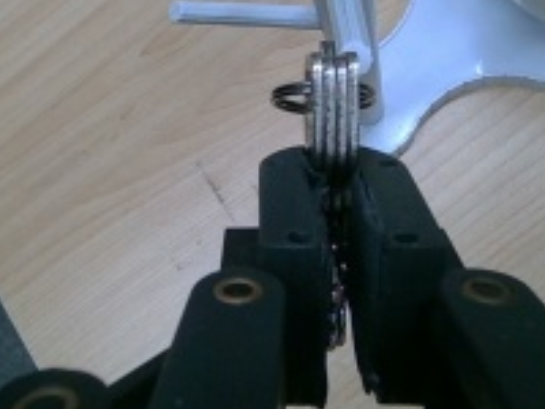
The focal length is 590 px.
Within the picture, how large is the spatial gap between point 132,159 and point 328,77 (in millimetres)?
275

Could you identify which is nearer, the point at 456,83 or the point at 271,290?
the point at 271,290

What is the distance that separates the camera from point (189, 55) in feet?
1.172

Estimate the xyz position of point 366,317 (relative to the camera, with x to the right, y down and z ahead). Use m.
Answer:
(0.014, 0.016, 0.087)

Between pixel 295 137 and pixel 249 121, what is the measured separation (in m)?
0.029

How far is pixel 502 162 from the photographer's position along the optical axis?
1.034 ft

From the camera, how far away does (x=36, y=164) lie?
36.9cm

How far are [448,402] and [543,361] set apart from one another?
0.017 meters

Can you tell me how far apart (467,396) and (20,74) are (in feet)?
1.244

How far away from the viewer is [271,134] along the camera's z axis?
0.342 m

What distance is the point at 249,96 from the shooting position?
0.347 metres

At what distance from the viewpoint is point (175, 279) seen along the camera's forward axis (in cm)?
34.4

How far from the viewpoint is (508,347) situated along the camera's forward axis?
0.064m

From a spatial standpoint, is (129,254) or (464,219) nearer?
(464,219)

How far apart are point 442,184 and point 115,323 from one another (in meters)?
0.201

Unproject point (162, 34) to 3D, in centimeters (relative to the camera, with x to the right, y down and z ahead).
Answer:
(-6.9, -10.7, 36.2)

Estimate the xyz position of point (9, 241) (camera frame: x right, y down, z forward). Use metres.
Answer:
(-0.163, 0.022, 0.367)

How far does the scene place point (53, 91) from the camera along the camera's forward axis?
1.224 feet

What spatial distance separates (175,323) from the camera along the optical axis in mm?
341

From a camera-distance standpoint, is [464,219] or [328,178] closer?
[328,178]

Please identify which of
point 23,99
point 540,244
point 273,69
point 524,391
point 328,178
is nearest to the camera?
point 524,391

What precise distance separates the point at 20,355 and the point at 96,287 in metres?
0.787

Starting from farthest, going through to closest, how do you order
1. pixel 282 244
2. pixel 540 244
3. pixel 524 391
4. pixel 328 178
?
pixel 540 244 > pixel 328 178 > pixel 282 244 > pixel 524 391
